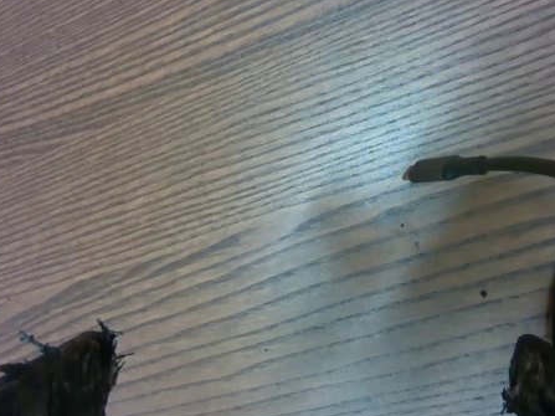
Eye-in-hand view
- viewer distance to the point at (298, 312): 20.4 centimetres
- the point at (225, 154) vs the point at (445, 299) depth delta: 3.3 centimetres
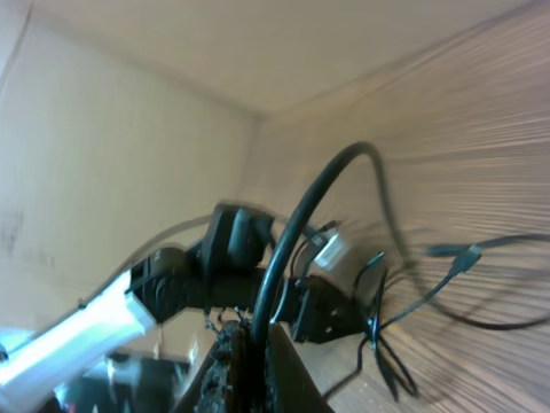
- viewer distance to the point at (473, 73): 44.6 centimetres
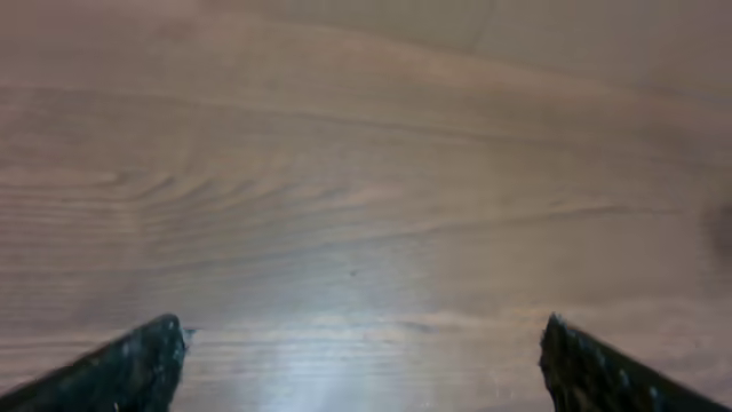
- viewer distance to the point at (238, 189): 31.2 centimetres
